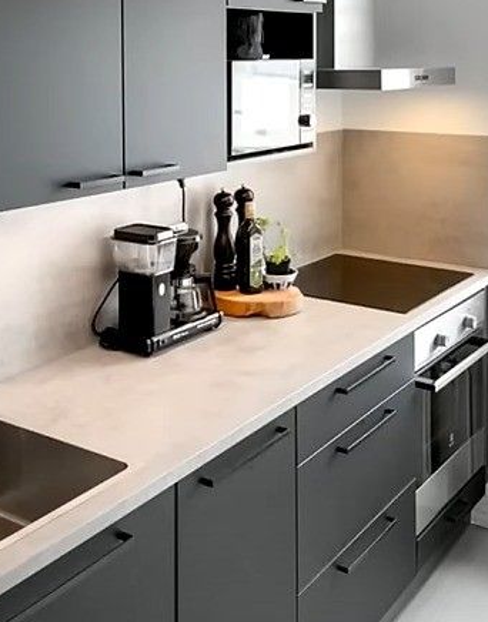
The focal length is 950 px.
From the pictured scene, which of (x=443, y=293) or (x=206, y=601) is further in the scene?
(x=443, y=293)

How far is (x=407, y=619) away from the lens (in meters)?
2.48

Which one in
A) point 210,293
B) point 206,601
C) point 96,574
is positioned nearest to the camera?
point 96,574

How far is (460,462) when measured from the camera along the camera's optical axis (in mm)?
2704

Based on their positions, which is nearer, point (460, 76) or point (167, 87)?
point (167, 87)

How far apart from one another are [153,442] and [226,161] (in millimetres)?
751

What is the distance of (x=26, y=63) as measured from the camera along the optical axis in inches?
59.9

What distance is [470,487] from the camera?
9.13ft

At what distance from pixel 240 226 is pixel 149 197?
286 millimetres

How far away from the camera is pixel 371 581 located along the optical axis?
7.38 ft

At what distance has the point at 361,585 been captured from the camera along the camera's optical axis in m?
2.20

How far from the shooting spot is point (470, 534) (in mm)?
2817

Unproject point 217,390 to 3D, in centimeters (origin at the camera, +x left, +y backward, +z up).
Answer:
(5, -185, -15)

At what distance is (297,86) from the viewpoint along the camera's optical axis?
2366mm

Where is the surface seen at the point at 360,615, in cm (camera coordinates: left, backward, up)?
(-27, -221, -72)

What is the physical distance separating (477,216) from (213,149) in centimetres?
110

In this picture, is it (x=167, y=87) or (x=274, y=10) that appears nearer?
(x=167, y=87)

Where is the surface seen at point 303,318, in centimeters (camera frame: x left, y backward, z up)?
(-15, -237, -2)

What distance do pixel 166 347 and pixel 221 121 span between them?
1.64ft

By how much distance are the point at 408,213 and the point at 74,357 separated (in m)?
1.34

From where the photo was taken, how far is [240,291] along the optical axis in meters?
2.46

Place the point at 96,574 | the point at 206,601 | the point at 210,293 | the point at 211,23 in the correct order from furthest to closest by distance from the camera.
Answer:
the point at 210,293, the point at 211,23, the point at 206,601, the point at 96,574

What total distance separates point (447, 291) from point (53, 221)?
44.3 inches
